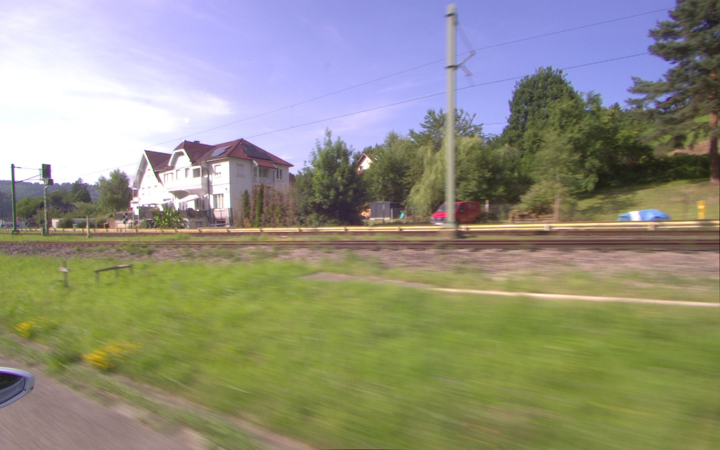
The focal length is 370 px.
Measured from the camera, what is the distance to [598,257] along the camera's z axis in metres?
7.15

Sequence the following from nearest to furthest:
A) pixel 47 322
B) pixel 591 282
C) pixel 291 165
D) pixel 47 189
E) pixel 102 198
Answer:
pixel 47 322
pixel 591 282
pixel 47 189
pixel 291 165
pixel 102 198

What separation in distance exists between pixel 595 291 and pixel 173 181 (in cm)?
5511

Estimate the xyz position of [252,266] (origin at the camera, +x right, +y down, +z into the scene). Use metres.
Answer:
(-2.61, 0.81, 8.96)

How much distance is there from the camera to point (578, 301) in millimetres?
5132

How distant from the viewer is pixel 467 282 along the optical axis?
6.72 metres

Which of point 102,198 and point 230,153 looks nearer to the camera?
point 230,153

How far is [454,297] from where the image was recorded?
572 cm

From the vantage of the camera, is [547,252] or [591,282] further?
[547,252]

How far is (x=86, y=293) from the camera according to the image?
7.48 m

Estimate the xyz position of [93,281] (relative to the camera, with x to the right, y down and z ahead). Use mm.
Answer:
(-6543, 1158, 9016)

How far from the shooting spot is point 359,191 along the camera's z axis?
99.4 feet

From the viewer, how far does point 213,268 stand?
9.36 m

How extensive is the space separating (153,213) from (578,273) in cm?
5137

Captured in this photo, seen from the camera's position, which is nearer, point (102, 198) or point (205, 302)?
point (205, 302)

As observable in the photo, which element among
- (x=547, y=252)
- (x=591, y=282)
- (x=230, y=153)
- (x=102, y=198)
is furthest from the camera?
(x=102, y=198)

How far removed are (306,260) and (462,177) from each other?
27.4m

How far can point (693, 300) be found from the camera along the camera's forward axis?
513cm

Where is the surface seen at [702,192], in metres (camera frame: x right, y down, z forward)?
(27.48, -3.07, 29.55)

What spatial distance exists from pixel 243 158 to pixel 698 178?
47.7 meters

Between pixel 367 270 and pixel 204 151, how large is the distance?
49460mm

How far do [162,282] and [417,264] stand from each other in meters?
5.77

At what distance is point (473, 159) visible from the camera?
103ft
